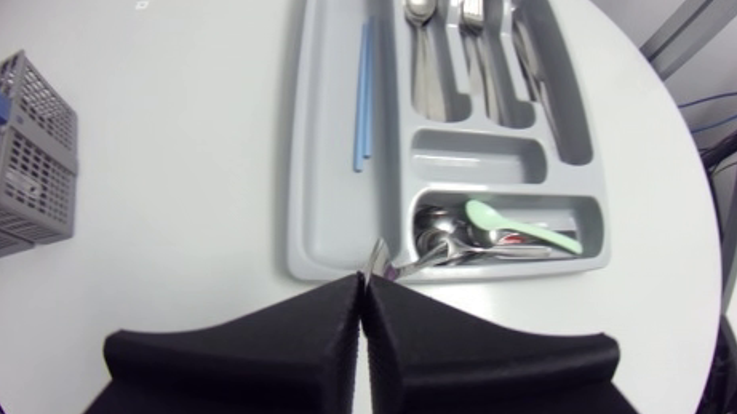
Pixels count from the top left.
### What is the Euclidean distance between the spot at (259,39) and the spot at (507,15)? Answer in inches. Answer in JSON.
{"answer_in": 10.9}

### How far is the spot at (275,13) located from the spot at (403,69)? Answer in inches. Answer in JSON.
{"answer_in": 7.2}

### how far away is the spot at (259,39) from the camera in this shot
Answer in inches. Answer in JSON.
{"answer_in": 13.7}

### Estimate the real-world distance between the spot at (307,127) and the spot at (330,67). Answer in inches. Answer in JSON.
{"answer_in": 3.8}

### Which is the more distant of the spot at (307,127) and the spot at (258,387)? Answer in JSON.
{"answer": "spot at (307,127)"}

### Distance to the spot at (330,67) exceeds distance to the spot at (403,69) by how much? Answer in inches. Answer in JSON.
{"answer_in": 2.0}

